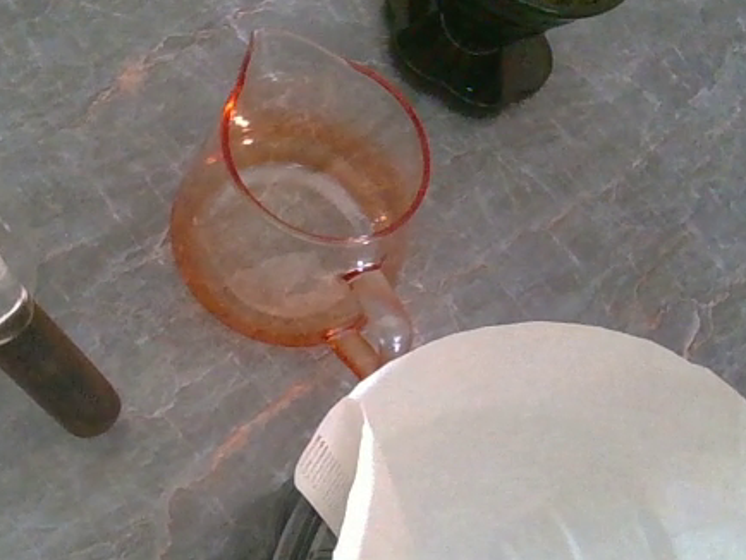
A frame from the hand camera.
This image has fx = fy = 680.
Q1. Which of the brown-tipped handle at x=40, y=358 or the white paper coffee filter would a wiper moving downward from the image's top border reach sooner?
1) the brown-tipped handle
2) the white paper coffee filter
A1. 1) the brown-tipped handle

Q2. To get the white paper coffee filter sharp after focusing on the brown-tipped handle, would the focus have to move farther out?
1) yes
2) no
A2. 2) no

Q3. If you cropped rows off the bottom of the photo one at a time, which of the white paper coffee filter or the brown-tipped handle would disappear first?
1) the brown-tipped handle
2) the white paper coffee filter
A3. 2) the white paper coffee filter

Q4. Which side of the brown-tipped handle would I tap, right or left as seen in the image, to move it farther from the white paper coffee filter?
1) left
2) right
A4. 2) right

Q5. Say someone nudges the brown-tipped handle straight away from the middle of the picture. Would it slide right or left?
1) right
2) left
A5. 2) left

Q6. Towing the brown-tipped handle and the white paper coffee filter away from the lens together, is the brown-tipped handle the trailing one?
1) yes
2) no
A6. 2) no

